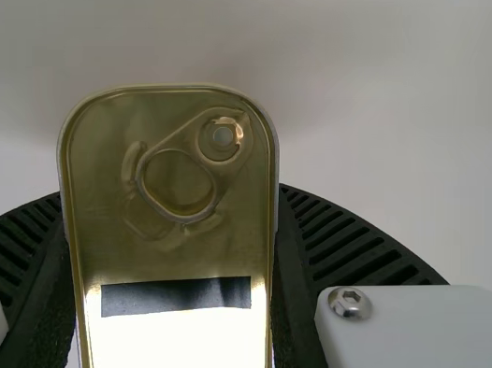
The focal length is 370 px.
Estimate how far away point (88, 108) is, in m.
0.087
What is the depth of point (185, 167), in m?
0.090
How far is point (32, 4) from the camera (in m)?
0.158
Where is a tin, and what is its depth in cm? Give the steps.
Position in the image: (172, 246)
Opposite edges: (68, 240), (274, 240)
Size in the image = 274 - 68 = 206 px
True size ≈ 5.1 cm
Distance from the camera = focal length × true size / size in the image = 370 × 5.1 / 206 = 9.2 cm
